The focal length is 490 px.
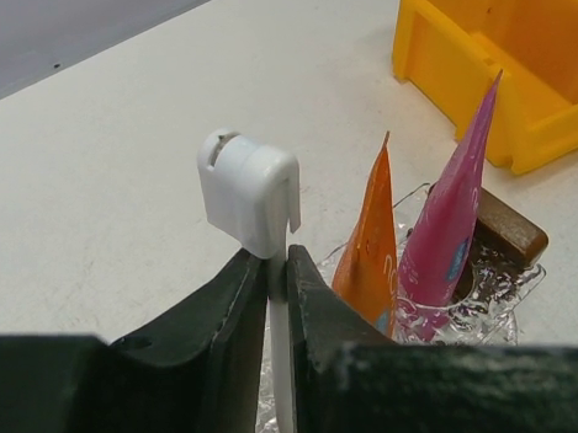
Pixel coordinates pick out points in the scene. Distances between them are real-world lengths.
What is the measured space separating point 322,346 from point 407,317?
0.162m

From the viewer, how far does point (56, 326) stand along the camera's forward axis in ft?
0.983

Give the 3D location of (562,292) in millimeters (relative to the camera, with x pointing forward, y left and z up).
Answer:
(297, -168, -47)

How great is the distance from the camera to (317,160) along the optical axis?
370 mm

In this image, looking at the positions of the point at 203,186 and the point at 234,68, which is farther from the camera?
the point at 234,68

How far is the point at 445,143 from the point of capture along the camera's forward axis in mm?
375

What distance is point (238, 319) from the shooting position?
94mm

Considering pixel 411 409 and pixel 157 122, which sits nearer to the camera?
pixel 411 409

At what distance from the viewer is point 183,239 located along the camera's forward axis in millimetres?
333

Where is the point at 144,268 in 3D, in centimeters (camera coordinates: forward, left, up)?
(32.1, 9.5, -3.4)

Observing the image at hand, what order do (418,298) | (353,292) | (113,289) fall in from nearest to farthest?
(353,292), (418,298), (113,289)

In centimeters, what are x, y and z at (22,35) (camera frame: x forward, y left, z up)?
(45.0, 25.2, 17.2)

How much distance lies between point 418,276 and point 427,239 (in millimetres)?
27

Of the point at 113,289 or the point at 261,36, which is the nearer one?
the point at 113,289

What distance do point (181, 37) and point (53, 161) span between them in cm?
18.0

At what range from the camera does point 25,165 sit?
381 mm

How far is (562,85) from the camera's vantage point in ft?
1.277

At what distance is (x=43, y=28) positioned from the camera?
1.508ft

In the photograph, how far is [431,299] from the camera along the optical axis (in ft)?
0.733

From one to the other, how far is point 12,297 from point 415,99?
336 mm

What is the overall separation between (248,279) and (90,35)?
473 mm

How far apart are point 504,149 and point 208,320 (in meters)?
0.295

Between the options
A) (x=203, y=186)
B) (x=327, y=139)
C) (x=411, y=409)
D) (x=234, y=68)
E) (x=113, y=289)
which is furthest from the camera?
(x=234, y=68)
